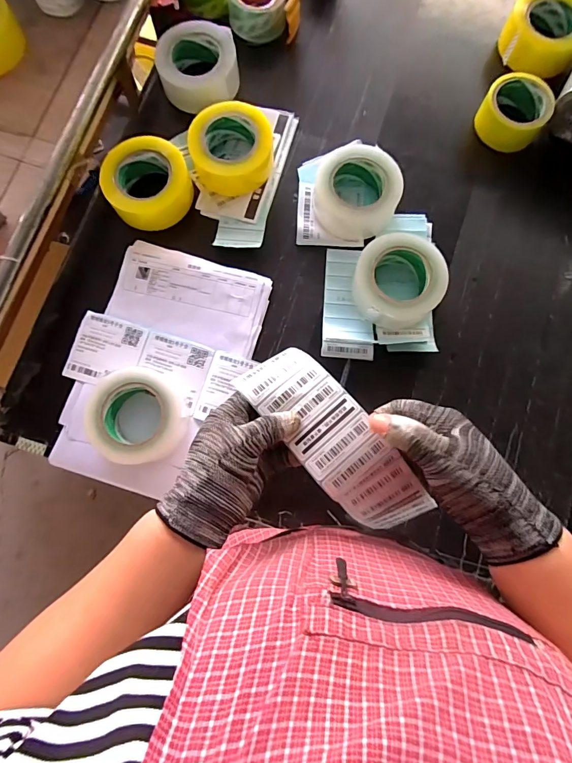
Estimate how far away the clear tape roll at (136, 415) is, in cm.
51.4
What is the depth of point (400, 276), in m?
0.525
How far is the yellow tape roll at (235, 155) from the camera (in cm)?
59.4
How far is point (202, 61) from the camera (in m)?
0.595
